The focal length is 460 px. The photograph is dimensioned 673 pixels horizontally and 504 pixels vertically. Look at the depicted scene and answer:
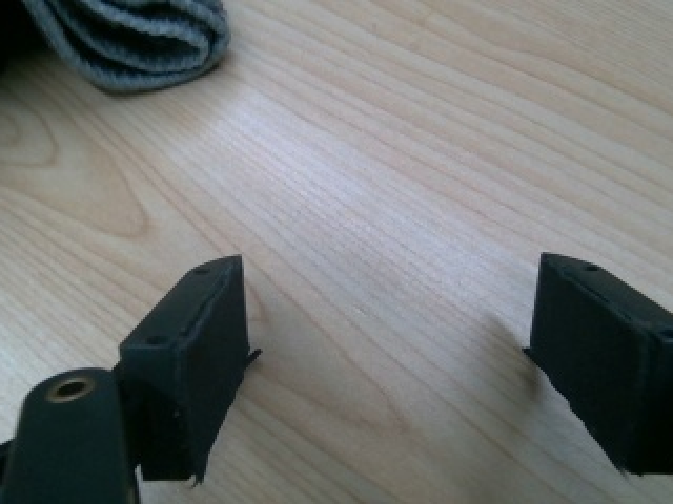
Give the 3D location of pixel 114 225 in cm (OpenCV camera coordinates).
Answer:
(-6.7, -0.8, 13.9)

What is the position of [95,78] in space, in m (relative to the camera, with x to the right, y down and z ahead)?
(-0.078, -0.056, 0.150)

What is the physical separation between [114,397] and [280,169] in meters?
0.097

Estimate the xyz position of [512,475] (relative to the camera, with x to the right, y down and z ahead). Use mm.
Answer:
(43, 55, 110)

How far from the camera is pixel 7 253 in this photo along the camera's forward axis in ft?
0.449

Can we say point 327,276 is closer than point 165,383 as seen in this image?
No

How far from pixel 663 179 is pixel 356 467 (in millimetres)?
127

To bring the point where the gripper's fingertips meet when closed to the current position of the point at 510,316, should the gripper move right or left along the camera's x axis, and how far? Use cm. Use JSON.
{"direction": "right", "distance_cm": 3.6}

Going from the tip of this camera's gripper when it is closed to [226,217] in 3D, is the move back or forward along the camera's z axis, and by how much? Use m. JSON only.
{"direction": "forward", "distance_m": 0.028}

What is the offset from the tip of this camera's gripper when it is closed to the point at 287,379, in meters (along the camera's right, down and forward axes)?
(-0.026, 0.027, 0.008)

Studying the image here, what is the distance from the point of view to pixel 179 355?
65 mm

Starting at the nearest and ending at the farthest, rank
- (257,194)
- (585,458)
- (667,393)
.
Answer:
(667,393) < (585,458) < (257,194)

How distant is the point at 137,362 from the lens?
66 mm

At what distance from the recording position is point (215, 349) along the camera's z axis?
0.258ft

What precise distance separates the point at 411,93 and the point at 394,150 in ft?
0.080

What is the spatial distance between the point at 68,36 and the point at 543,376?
0.171m

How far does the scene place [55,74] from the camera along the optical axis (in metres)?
0.164

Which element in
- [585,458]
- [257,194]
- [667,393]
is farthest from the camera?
[257,194]

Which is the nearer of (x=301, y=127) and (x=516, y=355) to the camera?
(x=516, y=355)

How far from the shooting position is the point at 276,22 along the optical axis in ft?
0.570

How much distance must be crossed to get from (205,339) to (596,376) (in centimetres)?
6.4

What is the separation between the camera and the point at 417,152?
5.82 inches

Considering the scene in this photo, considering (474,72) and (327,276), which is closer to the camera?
(327,276)

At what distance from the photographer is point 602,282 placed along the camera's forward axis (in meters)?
0.078

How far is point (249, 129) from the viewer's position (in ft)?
0.502

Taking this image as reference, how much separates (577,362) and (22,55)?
7.92 inches

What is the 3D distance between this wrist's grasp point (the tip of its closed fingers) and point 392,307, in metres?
0.018
